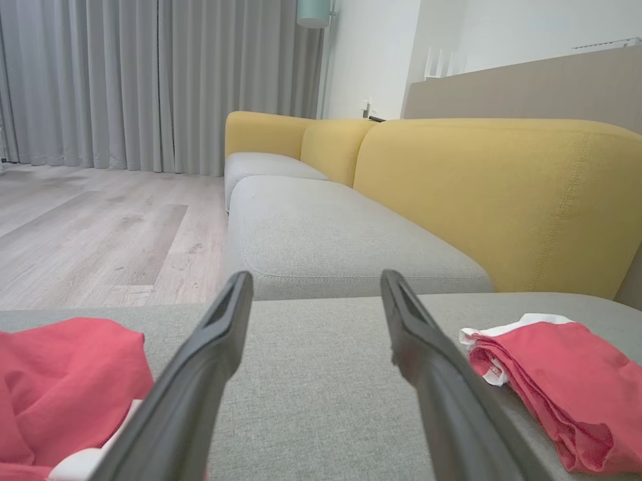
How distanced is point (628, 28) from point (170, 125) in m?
3.29

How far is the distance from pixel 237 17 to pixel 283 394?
11.979 ft

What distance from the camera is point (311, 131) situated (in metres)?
2.45

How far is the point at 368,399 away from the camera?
0.823 feet

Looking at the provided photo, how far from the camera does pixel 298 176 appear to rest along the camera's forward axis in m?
1.71

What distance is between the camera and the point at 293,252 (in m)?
0.63

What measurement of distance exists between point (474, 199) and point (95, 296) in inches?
45.99

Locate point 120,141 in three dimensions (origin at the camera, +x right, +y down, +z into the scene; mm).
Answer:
(-1921, -945, 3099)

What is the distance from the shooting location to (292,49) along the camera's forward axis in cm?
328.1

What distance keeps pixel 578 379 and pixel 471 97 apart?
4.478ft

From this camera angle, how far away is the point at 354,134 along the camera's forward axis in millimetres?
1680

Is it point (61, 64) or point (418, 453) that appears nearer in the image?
point (418, 453)

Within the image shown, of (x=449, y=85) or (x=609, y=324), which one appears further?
(x=449, y=85)

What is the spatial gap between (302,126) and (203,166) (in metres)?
1.29

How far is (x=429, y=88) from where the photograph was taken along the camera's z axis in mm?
1626

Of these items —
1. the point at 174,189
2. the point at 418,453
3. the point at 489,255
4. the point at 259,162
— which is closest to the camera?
the point at 418,453

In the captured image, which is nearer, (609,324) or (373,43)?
(609,324)

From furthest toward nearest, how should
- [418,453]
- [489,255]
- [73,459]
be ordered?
[489,255] → [418,453] → [73,459]

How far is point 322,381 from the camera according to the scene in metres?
0.27

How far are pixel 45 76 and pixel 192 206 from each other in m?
2.06

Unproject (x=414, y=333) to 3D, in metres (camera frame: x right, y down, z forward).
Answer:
(0.023, 0.023, 0.079)

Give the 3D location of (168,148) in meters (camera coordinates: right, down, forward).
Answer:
(-1.506, -0.911, 3.238)

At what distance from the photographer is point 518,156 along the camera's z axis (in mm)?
759
